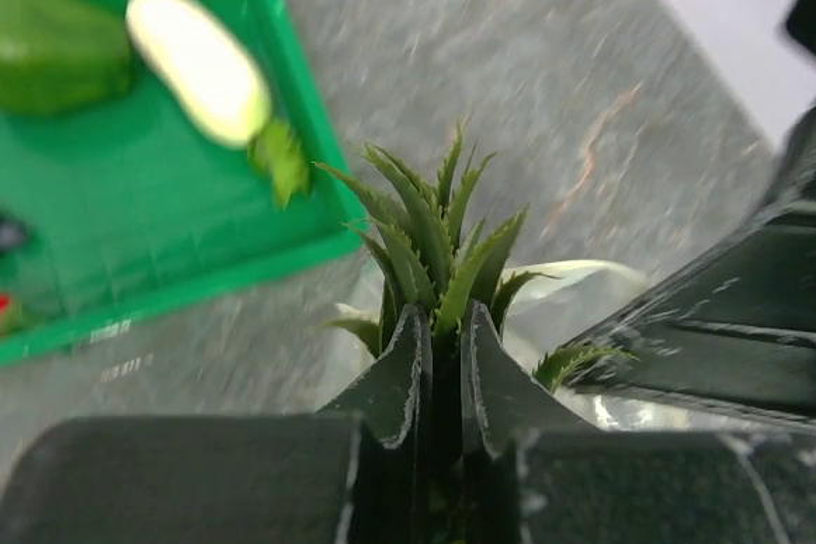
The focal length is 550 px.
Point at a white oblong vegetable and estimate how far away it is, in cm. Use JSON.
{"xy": [216, 82], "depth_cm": 34.6}
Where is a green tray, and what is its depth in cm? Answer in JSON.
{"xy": [155, 219], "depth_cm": 36.3}
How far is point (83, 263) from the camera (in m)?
0.35
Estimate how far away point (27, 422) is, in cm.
31.8
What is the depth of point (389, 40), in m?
0.45
